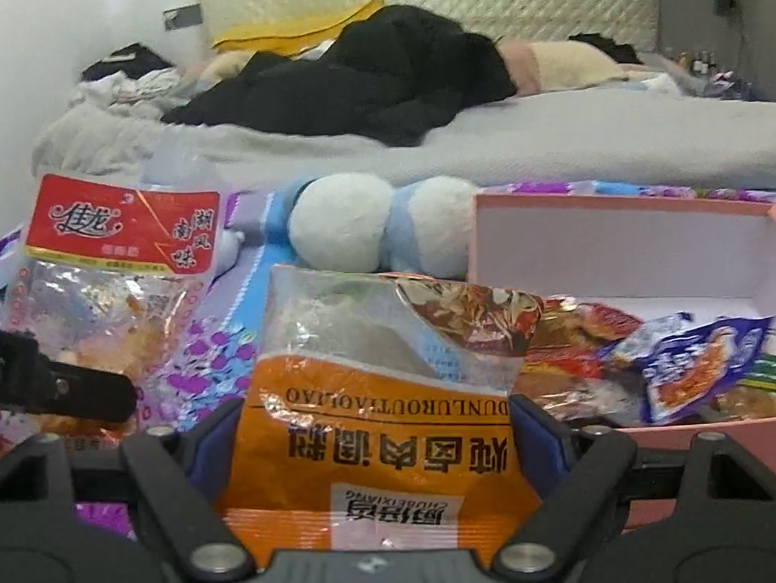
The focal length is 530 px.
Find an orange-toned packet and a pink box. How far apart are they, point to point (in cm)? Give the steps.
Orange-toned packet: at (375, 431), depth ≈ 12.2 cm
Pink box: at (644, 255), depth ≈ 49.0 cm
Gap in the image plane ≈ 28.1 cm
Depth gap = 49.0 - 12.2 = 36.8 cm
Distance = √(gap in the image plane² + depth gap²) = √(28.1² + 36.8²) = 46.3 cm
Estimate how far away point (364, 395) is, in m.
0.126
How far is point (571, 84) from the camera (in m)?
1.157
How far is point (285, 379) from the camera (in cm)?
12.7
